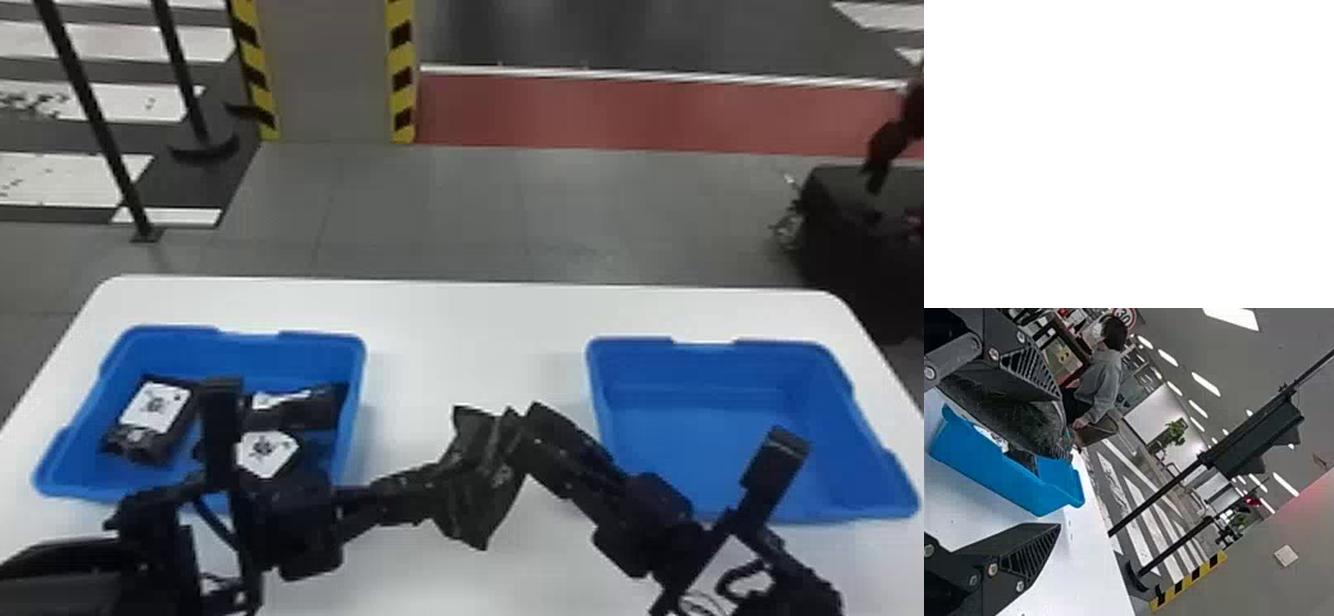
In camera coordinates, the spot at 1166,399 has a depth of 5.67 meters.
Of the two, the spot at 1107,528 and the spot at 1263,479, the farther is the spot at 1263,479.
Between the spot at 1175,546 and the spot at 1265,495, the one closer to the camera is the spot at 1175,546.
Relative to the camera, the spot at 1311,340 sits at a depth of 2.62 meters.
The range from the camera to the spot at 1324,351 is 2.56 meters.
